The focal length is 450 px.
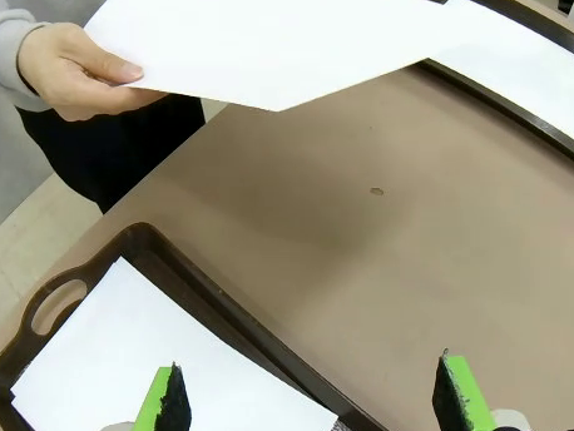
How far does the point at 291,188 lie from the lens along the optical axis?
542 millimetres

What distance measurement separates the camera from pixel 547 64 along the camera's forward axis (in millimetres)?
630

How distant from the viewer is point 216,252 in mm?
506

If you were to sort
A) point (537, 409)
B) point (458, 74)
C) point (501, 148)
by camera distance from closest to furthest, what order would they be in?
point (537, 409), point (501, 148), point (458, 74)

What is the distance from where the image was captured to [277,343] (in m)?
0.429

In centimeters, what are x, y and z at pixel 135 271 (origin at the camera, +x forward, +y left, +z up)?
(49.2, 17.1, -6.2)

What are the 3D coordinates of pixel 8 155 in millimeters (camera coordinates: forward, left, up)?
(1754, 1248, 275)

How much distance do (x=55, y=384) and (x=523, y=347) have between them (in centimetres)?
51.3

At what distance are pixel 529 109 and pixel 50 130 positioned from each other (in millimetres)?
737

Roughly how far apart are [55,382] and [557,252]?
1.974 ft

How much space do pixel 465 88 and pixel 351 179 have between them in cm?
22.8

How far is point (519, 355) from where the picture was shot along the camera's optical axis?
427mm

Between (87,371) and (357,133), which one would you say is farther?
(357,133)

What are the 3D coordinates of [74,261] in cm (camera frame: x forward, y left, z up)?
(50.6, 25.7, -5.4)

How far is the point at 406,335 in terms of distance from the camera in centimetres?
44.8

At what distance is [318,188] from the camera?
0.540 meters

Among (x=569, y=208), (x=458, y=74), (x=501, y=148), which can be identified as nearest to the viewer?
(x=569, y=208)

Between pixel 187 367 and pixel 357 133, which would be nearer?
pixel 187 367

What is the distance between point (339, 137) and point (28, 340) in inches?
17.90

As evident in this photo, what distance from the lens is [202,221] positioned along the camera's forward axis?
527 mm

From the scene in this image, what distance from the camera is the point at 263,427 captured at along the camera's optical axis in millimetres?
405

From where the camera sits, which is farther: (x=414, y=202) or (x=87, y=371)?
(x=414, y=202)

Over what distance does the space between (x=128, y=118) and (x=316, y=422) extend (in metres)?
0.560
